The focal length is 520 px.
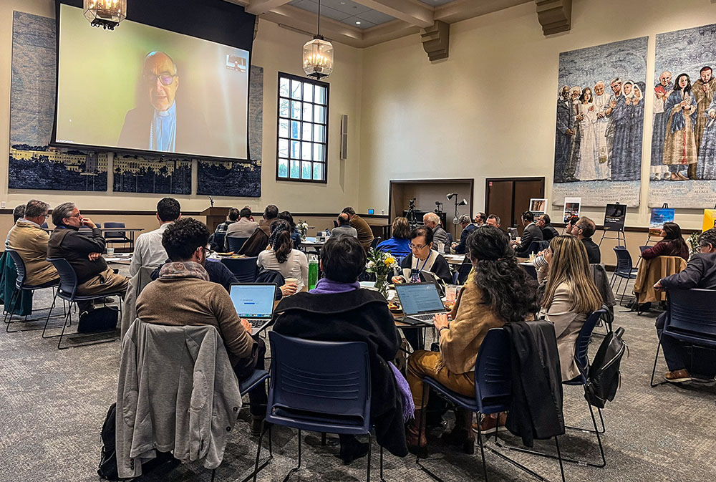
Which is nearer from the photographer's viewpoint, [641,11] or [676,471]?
[676,471]

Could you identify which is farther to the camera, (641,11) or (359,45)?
(359,45)

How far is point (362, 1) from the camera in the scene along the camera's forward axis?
39.1 feet

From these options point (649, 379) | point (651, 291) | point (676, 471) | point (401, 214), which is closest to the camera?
point (676, 471)

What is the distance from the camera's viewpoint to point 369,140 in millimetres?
15844

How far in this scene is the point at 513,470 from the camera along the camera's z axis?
9.14ft

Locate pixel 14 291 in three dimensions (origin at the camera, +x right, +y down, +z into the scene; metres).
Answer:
(-3.78, 0.55, 5.72)

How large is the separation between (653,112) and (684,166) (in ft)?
4.18

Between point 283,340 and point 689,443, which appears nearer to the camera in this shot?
point 283,340

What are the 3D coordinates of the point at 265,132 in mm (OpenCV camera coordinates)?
(-2478, -2932, 14000)

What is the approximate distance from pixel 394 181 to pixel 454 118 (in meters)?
2.58

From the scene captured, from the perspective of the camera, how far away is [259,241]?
5.84 m

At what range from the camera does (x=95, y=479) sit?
259 centimetres

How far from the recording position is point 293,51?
14.4 m

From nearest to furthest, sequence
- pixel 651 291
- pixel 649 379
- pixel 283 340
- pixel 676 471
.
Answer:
pixel 283 340
pixel 676 471
pixel 649 379
pixel 651 291

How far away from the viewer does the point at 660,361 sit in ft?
16.2

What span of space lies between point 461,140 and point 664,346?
9865mm

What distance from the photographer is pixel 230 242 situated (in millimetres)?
7852

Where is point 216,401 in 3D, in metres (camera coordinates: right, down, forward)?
(-0.62, 0.71, 2.29)

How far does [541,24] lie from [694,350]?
958cm

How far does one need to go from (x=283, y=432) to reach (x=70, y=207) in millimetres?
3534

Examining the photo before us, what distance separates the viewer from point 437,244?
7598 mm

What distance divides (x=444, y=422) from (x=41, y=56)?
10.9 metres
